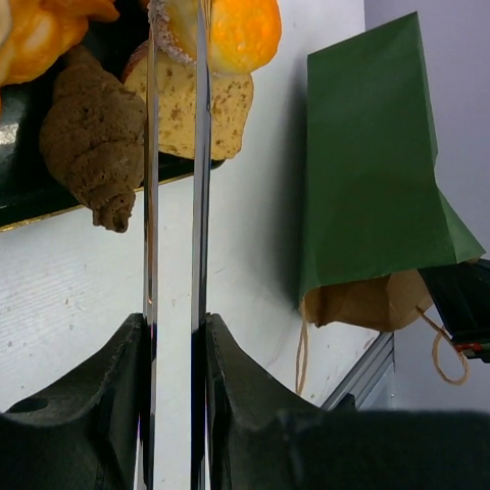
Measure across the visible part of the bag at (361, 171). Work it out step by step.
Physical size ≈ 30.3 cm
Opposite edges: (326, 48), (405, 325)
Size in the image = √((405 − 326)² + (325 − 48)²) = 288 px
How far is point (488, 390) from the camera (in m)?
0.692
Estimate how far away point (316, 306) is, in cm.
51.4
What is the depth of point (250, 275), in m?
0.426
